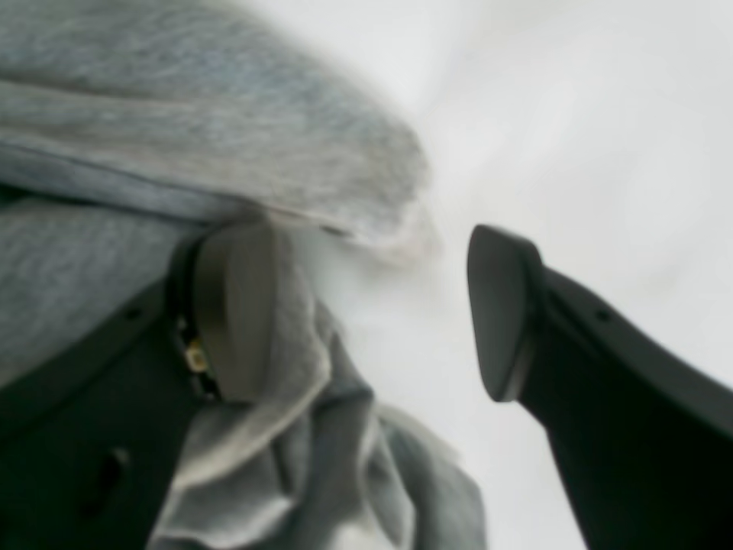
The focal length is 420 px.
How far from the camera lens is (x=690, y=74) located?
16.9cm

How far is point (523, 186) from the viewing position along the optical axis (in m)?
0.16

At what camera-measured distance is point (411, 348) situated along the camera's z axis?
156mm

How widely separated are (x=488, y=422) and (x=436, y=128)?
0.11m

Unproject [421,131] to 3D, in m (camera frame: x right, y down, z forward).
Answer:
(0.021, -0.056, 0.164)

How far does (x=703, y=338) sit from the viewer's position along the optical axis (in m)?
0.16

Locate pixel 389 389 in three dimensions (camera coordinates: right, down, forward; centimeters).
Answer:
(0.9, 4.2, 15.5)

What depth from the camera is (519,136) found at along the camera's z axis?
16.6cm

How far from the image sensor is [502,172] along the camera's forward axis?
16.4cm

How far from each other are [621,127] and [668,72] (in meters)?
0.03

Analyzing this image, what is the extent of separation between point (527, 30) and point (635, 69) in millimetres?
47

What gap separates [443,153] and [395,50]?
4.6 centimetres

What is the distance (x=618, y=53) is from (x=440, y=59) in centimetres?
7.4

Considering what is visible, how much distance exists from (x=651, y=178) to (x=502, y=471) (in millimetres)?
129

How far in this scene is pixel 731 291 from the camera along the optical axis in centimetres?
16.3

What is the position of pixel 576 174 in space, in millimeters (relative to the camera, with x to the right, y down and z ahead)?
(83, -40, 165)

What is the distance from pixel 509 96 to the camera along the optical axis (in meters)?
0.17

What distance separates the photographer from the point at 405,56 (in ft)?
0.55
